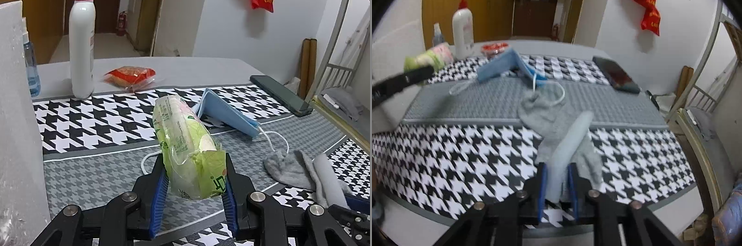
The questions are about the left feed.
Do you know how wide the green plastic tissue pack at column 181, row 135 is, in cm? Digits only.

3.0

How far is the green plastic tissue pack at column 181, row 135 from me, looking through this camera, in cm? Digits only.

11.1

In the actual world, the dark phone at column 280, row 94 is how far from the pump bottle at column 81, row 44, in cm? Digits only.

40.4

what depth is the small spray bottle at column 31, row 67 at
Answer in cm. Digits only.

23.7

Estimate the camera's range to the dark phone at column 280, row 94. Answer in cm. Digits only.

42.3

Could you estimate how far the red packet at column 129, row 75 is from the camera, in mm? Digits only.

327

